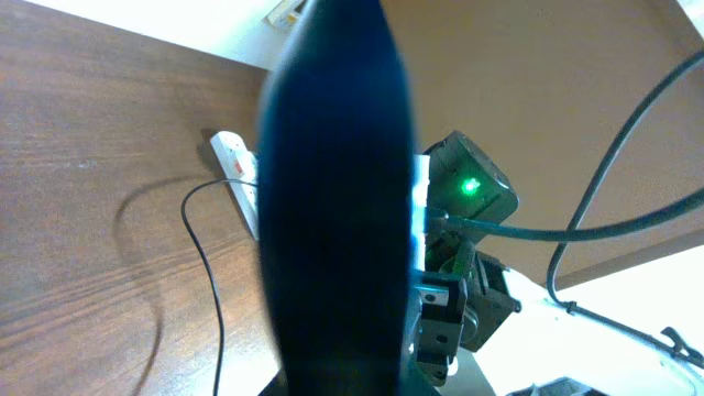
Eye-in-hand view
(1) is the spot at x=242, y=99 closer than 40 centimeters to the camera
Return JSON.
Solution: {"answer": false}
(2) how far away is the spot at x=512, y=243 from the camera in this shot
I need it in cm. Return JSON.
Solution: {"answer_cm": 82.9}
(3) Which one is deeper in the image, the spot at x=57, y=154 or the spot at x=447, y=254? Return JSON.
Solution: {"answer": "spot at x=57, y=154"}
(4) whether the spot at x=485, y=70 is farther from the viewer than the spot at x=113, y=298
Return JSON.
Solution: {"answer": true}
